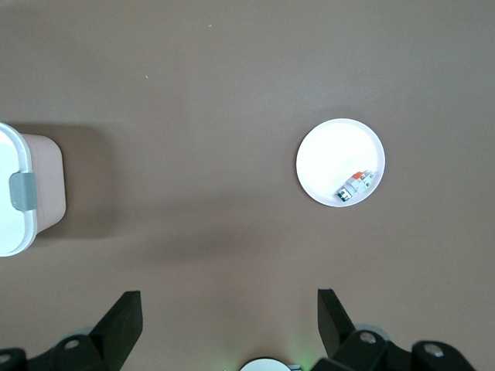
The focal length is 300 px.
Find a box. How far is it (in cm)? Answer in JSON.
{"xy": [18, 192], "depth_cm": 49.6}
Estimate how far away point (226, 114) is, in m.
0.628
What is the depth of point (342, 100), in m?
0.620
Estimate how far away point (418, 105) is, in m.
0.618
